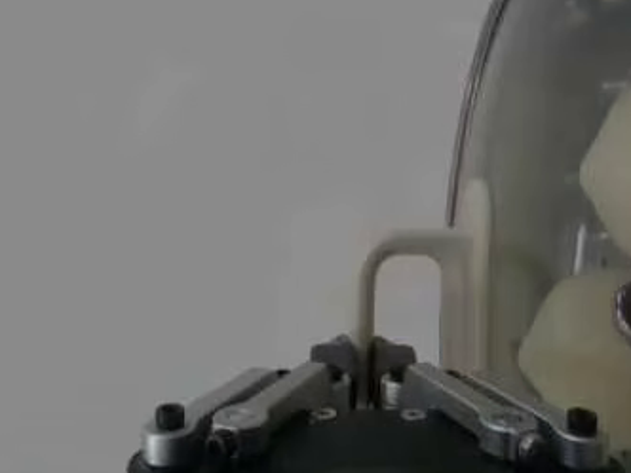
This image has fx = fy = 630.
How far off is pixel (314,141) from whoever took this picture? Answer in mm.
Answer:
about 589 millimetres
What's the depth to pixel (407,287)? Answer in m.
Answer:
about 0.595 metres
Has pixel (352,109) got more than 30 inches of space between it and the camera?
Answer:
no
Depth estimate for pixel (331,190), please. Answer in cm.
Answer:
about 58.7 centimetres
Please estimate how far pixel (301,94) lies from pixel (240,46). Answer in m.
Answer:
about 0.074 metres
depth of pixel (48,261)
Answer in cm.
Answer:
about 56.1 centimetres
